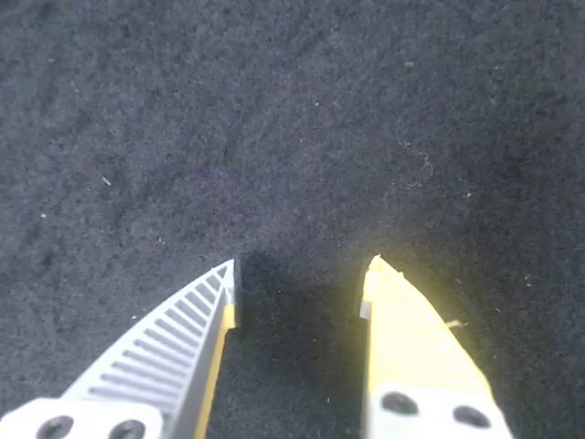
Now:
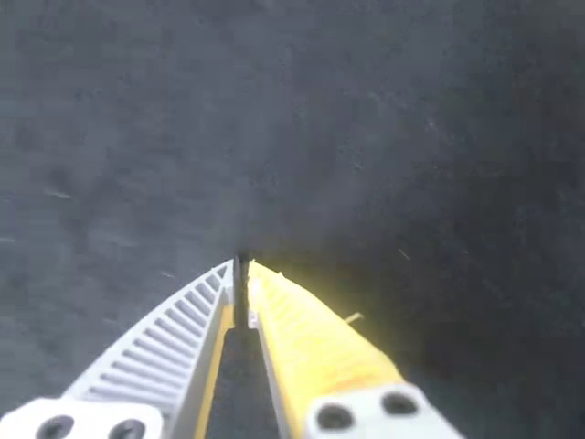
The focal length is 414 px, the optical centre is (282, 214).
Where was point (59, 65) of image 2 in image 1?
[135, 57]
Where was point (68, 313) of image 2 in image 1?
[86, 298]
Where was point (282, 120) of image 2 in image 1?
[337, 154]
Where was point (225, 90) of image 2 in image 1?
[289, 115]
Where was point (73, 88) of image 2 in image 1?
[144, 82]
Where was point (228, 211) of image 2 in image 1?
[268, 229]
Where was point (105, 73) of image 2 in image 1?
[179, 75]
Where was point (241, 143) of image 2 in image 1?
[294, 167]
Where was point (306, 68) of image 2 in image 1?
[369, 111]
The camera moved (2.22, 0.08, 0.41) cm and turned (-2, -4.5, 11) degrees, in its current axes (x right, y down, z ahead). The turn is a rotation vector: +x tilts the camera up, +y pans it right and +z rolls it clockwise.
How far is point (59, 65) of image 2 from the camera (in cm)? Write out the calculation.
Same point in image 1: (135, 57)
Lens distortion: small
With the camera's turn undone = (135, 57) rotated by (2, 4.5, -11) degrees = (141, 72)
Disparity in x = 141 − 59 = 82 px
Pixels from centre = 141 − 282 = -141 px
Depth = (focal length × move right − pixels from centre × move ahead) / disparity = (414 × 2.22 − (-141) × 0.41) / 82 = (919.08 − (-57.81)) / 82 = 976.89 / 82 = 11.9 cm
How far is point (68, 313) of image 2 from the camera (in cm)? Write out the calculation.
Same point in image 1: (86, 298)
Lens distortion: small
With the camera's turn undone = (86, 298) rotated by (2, 4.5, -11) degrees = (143, 312)
Disparity in x = 143 − 68 = 75 px
Pixels from centre = 143 − 282 = -139 px
Depth = (focal length × move right − pixels from centre × move ahead) / disparity = (414 × 2.22 − (-139) × 0.41) / 75 = (919.08 − (-56.99)) / 75 = 976.07 / 75 = 13.0 cm
